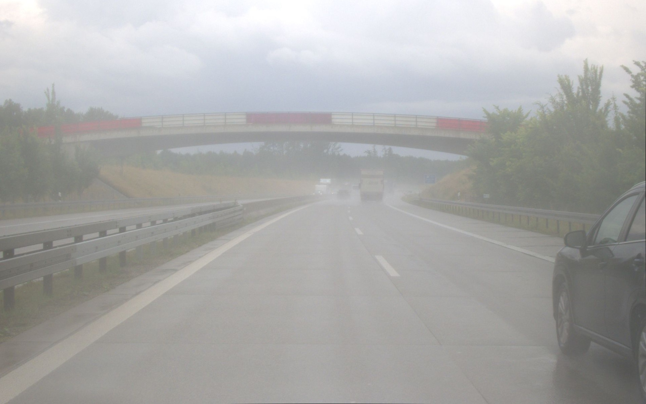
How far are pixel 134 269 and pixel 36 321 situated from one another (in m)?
8.62

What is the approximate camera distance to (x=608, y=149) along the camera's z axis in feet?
148

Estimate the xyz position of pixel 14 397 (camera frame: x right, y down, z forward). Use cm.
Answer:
(-219, 142, 825)

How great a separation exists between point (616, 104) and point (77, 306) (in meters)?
40.2

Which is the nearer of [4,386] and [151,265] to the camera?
[4,386]

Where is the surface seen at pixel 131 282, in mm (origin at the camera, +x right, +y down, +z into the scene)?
(-2984, 1321, 18196)

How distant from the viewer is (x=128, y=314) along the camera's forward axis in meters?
13.6

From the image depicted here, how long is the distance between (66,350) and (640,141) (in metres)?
32.9

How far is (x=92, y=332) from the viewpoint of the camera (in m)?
11.8

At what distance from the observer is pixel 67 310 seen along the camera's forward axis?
14395 mm

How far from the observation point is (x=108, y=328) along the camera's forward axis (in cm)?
1214

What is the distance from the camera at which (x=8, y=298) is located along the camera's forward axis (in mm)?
16152

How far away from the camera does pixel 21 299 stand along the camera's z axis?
13695mm

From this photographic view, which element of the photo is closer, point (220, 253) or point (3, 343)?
point (3, 343)

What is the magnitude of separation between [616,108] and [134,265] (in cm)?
3395

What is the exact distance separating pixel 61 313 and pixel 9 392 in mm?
5468

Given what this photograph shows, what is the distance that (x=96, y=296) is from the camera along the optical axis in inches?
624

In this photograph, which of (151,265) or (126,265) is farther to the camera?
(151,265)

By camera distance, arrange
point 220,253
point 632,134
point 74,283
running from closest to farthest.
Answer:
point 74,283
point 220,253
point 632,134

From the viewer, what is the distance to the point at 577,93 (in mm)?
51336

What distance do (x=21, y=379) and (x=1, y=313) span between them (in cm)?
472

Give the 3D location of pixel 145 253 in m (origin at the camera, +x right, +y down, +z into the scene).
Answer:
(-3.61, 1.13, 23.77)

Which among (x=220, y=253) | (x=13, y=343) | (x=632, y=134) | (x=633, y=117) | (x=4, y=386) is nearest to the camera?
(x=4, y=386)
